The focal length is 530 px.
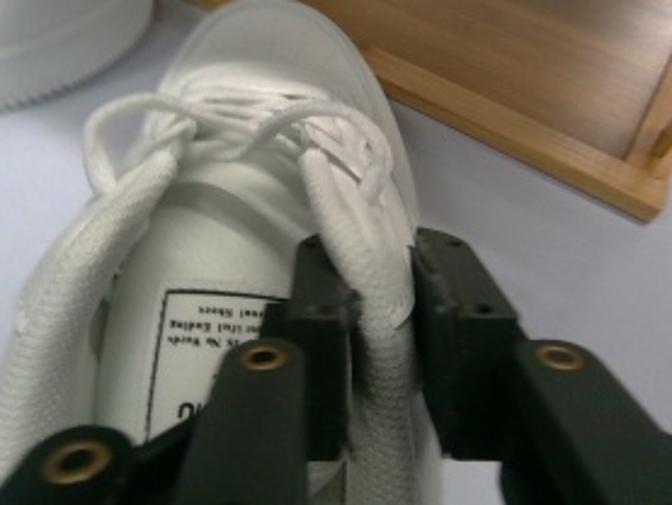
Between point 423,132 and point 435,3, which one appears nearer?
point 423,132

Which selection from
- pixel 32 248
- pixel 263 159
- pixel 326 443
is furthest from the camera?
pixel 32 248

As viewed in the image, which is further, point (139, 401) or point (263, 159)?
point (263, 159)

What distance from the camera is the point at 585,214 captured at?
237 millimetres

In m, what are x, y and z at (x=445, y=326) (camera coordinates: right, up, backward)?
(0.016, -0.011, -0.079)

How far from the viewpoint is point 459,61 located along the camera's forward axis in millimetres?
282

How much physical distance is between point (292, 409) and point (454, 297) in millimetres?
32

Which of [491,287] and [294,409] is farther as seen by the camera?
[491,287]

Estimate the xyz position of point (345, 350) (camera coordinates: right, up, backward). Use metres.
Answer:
(0.001, -0.014, -0.078)

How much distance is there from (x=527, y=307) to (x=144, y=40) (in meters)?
0.236

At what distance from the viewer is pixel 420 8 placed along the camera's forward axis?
307 millimetres

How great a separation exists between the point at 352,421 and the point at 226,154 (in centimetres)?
8.5

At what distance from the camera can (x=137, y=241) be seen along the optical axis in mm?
122

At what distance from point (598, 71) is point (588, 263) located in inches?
4.98

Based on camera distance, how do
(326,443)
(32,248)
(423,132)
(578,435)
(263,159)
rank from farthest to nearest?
(423,132), (32,248), (263,159), (326,443), (578,435)

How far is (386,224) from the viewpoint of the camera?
0.372 ft

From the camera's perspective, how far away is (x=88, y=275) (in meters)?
0.095

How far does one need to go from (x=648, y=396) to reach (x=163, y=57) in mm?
270

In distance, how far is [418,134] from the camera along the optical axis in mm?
257

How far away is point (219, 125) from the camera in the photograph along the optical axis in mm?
147

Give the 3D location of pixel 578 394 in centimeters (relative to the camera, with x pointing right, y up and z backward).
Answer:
(2.9, -1.7, -6.3)

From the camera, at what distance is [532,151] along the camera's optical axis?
245 mm

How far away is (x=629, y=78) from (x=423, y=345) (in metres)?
0.266
